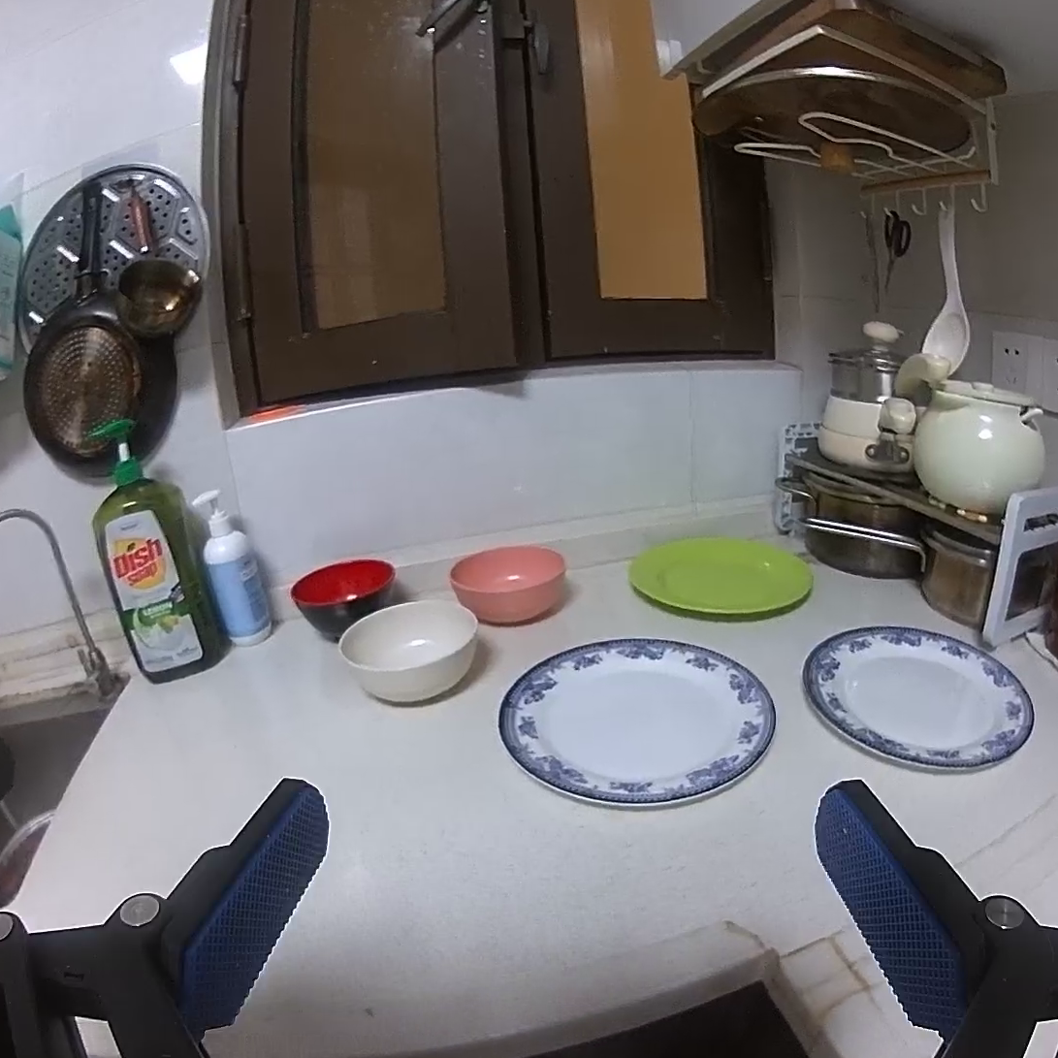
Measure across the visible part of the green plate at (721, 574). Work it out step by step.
Actual span ≈ 21.9 cm
Edges: (627, 578), (813, 578)
Apparent span = 813 - 627 = 186 px
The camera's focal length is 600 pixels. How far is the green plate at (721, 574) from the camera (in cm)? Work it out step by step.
Depth = focal length × actual span / apparent span = 600 × 21.9 / 186 = 70.6 cm
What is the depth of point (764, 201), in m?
0.713
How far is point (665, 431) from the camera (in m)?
0.751
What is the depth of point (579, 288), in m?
0.704
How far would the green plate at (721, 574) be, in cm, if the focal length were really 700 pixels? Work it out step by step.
Depth = focal length × actual span / apparent span = 700 × 21.9 / 186 = 82.4 cm
